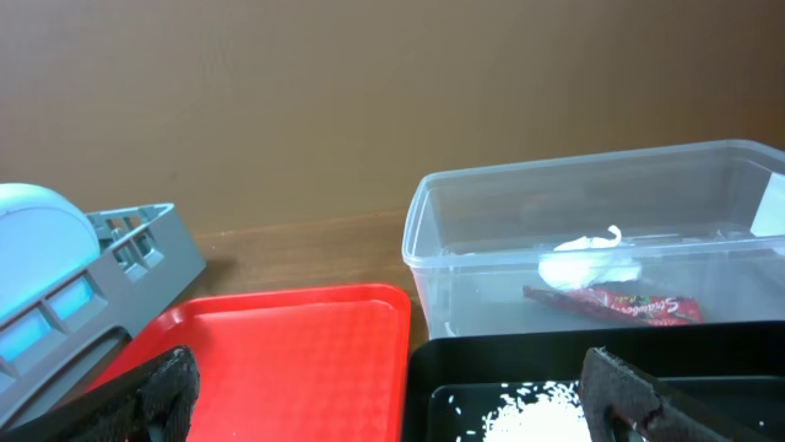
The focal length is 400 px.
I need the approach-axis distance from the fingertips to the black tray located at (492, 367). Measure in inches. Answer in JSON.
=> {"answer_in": 6.2}
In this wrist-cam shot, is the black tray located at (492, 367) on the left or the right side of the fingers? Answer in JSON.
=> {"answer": "right"}
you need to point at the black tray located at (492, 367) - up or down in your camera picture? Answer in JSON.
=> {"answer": "down"}
